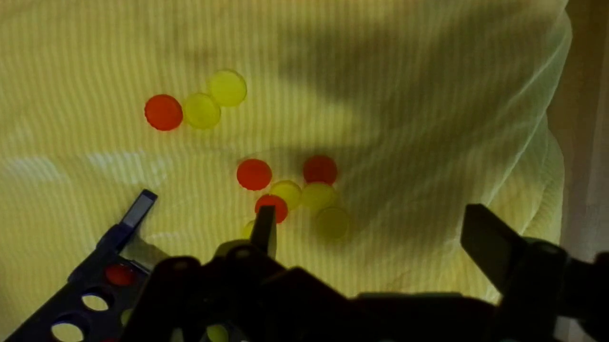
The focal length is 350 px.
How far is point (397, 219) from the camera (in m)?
0.325
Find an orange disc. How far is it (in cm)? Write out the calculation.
Location: (164, 112)
Opposite edges: (144, 114), (182, 110)
Size in pixels = √((182 - 144)² + (114 - 110)²) = 38 px
Real size ≈ 3.4 cm
Distance = focal length × real size / size in pixels = 350 × 3.4 / 38 = 31.3 cm
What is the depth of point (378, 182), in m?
0.322
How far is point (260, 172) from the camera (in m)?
0.325
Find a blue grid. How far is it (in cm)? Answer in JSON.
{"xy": [47, 309], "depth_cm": 24.7}
